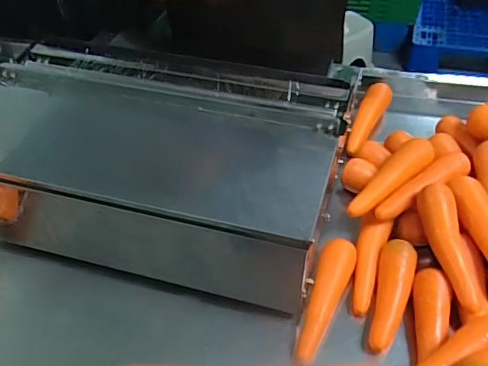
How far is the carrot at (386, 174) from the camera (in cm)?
67.2
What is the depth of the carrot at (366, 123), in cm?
80.8
